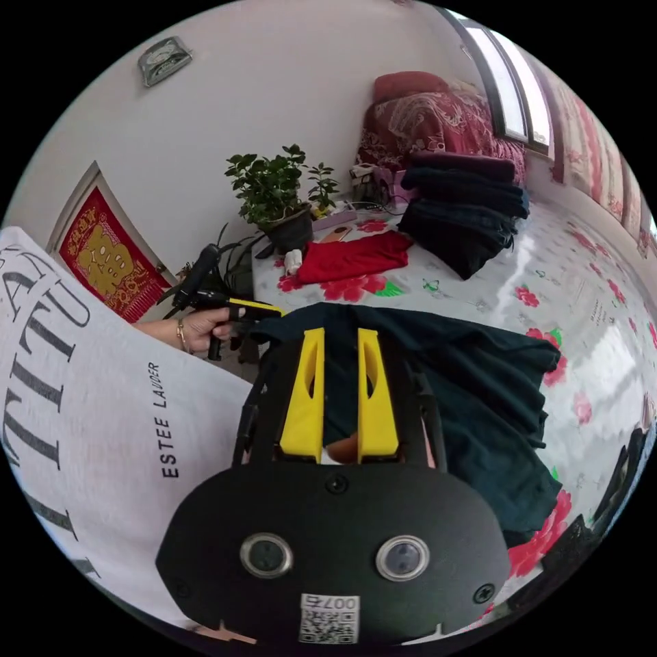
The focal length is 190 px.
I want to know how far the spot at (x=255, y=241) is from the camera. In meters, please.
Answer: Its depth is about 1.266 m.
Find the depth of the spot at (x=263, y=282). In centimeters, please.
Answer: 86.2 cm.
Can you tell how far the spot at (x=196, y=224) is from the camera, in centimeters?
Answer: It's roughly 106.0 cm from the lens.
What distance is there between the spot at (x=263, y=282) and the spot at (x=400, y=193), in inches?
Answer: Around 37.5 in.
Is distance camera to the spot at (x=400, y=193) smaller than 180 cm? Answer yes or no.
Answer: Yes.
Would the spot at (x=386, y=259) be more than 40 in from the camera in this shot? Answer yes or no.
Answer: No.
